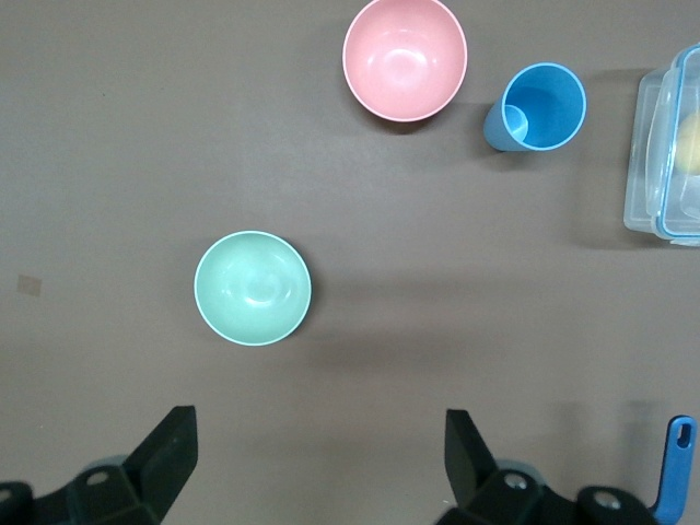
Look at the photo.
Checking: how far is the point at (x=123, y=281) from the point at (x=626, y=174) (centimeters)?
64.5 cm
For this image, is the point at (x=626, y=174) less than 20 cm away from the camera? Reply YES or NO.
NO
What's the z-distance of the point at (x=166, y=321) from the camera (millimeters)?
545 mm
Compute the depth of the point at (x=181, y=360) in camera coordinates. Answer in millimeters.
551 mm
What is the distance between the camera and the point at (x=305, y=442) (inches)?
22.1 in
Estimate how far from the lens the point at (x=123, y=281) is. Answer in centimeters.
53.8 cm
